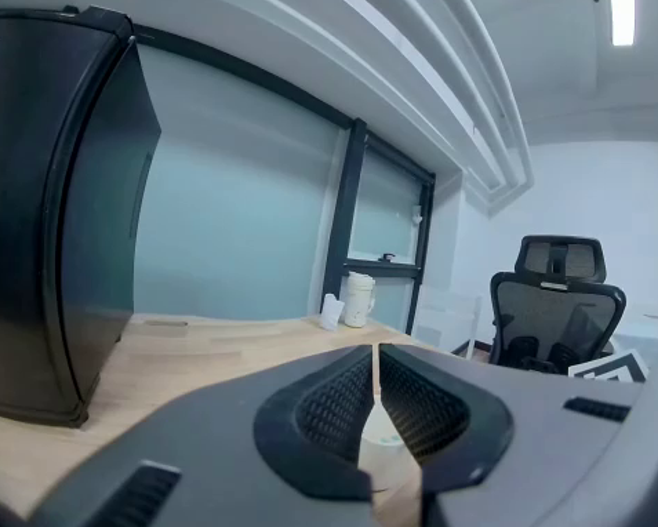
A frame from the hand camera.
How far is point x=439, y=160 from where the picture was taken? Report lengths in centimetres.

131.6 cm.

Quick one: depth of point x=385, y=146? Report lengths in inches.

48.1 in.

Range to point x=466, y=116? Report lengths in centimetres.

102.3 cm.

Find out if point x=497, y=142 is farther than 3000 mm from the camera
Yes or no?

No.

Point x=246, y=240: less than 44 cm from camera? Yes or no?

No.

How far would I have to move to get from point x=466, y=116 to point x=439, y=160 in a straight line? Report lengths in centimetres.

39.3 cm.

